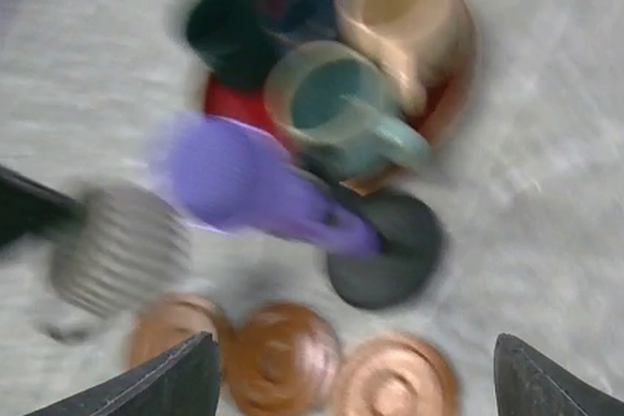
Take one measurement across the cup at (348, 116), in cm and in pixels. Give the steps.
Physical size ≈ 8.7 cm
Endpoints: (307, 150), (387, 86)
Size in pixels = √((387 − 307)² + (150 − 86)²) = 102 px
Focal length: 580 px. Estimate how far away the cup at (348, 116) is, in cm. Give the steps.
Depth = focal length × physical size ÷ size in pixels = 580 × 8.7 ÷ 102 = 49.5 cm
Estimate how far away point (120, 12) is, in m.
0.749
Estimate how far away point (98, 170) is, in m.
0.667
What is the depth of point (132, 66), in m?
0.708
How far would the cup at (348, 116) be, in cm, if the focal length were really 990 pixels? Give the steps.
Depth = focal length × physical size ÷ size in pixels = 990 × 8.7 ÷ 102 = 84.4 cm
